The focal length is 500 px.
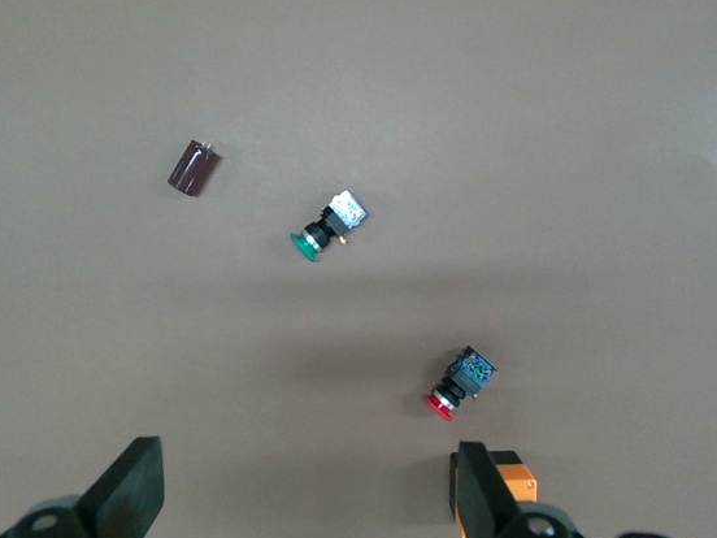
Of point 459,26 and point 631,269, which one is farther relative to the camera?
point 631,269

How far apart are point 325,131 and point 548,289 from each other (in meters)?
0.296

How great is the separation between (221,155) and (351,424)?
328 mm

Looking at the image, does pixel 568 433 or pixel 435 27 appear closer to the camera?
pixel 435 27

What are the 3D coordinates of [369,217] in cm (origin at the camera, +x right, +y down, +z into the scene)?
(1.2, -5.5, 53.9)

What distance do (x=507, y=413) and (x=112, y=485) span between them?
51.7 centimetres

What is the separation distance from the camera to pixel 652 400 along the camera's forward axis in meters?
0.574

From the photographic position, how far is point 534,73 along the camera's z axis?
52.4cm

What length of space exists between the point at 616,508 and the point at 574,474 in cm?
6.7

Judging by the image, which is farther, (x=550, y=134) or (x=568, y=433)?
(x=568, y=433)

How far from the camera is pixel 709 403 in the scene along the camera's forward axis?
1.889 ft

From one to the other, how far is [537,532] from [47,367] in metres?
0.592

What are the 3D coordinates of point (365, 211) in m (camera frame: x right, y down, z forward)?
(0.007, -0.059, 0.515)

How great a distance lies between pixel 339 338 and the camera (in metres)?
0.555

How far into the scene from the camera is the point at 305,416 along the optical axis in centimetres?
56.6

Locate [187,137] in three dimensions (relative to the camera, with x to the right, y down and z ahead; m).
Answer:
(-0.179, -0.139, 0.523)

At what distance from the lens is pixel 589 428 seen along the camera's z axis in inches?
22.68

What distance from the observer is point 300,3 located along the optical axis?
0.509m

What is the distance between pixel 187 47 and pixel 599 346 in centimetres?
54.8

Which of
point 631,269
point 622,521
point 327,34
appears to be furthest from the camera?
point 622,521

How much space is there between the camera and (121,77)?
1.684 feet

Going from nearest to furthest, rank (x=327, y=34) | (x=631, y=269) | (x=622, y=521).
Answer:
(x=327, y=34), (x=631, y=269), (x=622, y=521)

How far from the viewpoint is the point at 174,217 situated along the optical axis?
53.3cm
